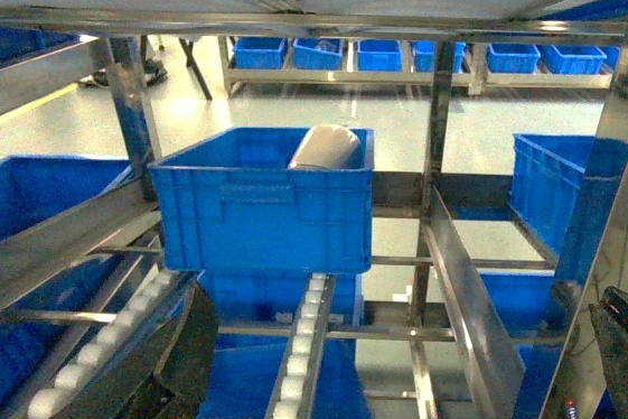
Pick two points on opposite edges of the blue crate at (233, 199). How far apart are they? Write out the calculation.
Actual size: about 29.9 cm
Endpoints: (159, 199), (370, 201)
Size in the image = sqrt((370 - 159)^2 + (201 - 199)^2) = 211 px
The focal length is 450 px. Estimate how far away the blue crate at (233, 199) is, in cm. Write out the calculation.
Depth = focal length * actual size / size in the image = 450 * 29.9 / 211 = 63.8 cm
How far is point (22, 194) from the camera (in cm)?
111.5
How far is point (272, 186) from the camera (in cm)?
62.2
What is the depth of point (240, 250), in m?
0.66
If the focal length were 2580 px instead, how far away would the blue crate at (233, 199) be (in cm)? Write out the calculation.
Depth = focal length * actual size / size in the image = 2580 * 29.9 / 211 = 365.6 cm
